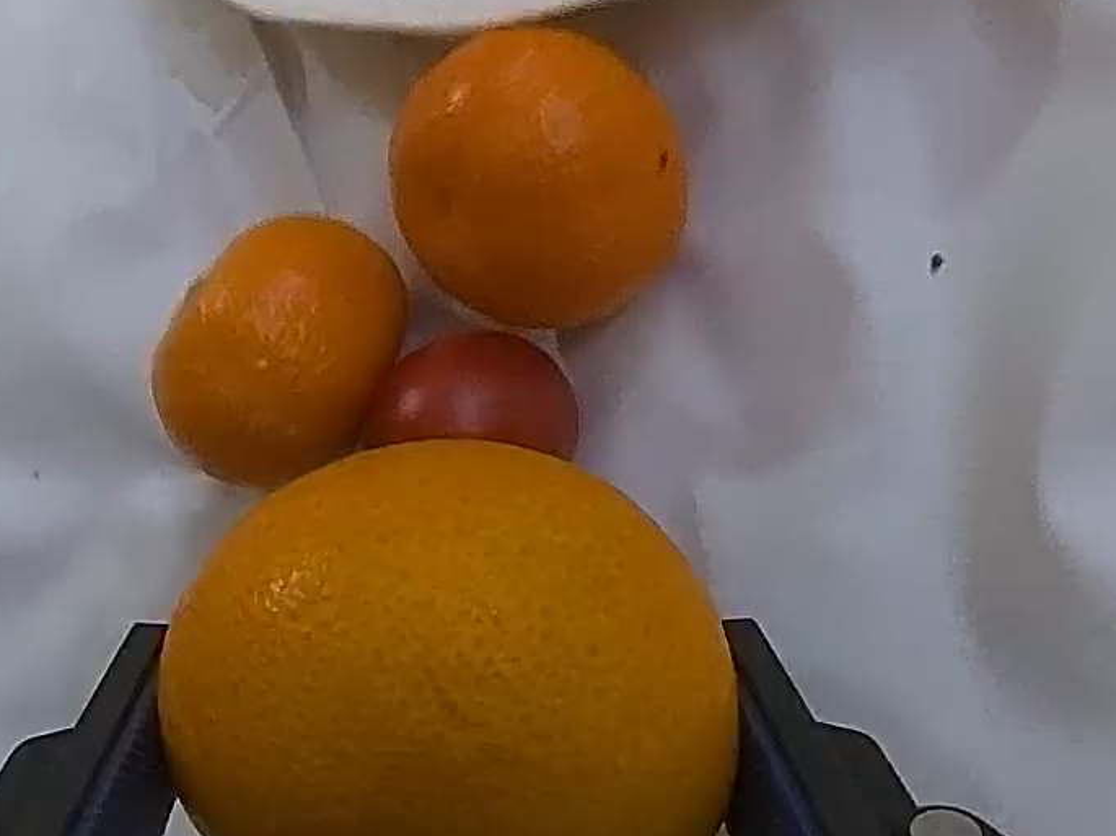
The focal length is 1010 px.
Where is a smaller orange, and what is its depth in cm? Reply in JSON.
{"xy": [271, 356], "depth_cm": 14.8}
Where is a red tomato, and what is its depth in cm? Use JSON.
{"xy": [470, 385], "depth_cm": 14.6}
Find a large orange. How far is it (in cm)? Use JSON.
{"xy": [443, 680], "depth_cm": 8.8}
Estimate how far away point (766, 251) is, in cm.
14.0
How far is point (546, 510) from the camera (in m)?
0.098
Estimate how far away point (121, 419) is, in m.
0.188
